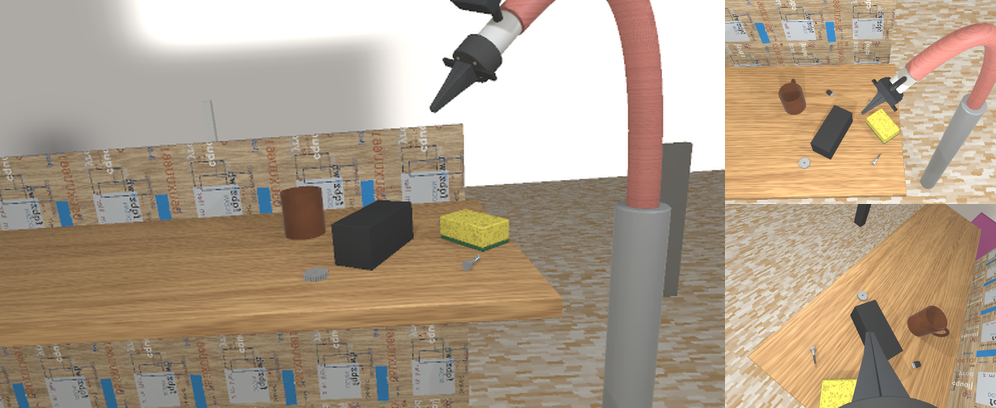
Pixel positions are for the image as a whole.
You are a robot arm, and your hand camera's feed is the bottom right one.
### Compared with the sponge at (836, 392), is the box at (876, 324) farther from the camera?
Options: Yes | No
Yes

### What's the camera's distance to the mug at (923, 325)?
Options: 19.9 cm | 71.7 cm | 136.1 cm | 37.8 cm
37.8 cm

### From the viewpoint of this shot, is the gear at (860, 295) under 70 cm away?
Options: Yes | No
Yes

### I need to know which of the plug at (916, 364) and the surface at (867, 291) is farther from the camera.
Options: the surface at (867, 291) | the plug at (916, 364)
the surface at (867, 291)

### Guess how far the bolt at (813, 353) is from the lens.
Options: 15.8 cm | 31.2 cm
31.2 cm

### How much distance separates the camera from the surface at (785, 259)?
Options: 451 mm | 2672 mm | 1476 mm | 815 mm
1476 mm

